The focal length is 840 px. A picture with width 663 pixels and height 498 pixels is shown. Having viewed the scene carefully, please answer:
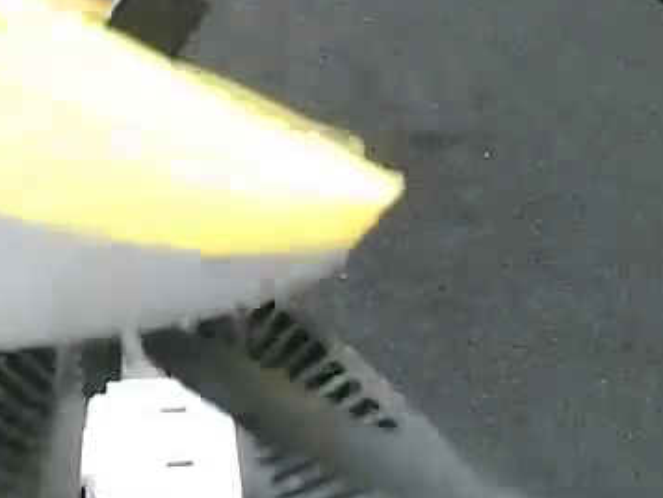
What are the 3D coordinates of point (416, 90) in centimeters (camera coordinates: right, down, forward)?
(3.2, -6.0, 32.1)

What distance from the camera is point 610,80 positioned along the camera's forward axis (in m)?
0.367

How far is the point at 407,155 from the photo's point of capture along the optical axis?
0.976ft

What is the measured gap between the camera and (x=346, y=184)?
89 millimetres

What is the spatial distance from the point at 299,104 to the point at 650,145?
0.480 feet

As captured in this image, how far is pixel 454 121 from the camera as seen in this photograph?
0.317 m

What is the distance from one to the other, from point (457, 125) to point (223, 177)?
251mm

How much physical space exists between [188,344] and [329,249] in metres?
0.030

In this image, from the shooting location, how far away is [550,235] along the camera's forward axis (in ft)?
0.980

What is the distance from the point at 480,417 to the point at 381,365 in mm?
30

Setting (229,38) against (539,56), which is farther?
(539,56)

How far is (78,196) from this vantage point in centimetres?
6.5

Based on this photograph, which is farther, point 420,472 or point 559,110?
point 559,110

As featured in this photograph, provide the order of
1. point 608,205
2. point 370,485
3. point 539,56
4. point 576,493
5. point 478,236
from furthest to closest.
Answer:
point 539,56 > point 608,205 > point 478,236 > point 576,493 > point 370,485

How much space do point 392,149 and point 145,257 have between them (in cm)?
23.0

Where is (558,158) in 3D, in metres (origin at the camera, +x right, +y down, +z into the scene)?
(0.083, -0.034, 0.324)

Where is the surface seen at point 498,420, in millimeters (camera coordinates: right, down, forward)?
(45, 47, 246)

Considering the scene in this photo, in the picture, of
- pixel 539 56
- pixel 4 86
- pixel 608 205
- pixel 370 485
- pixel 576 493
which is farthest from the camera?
pixel 539 56

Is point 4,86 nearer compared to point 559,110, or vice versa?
point 4,86

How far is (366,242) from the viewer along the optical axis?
267 mm

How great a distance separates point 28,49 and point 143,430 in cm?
13.2

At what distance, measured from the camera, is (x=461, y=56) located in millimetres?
343

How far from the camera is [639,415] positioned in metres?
0.266
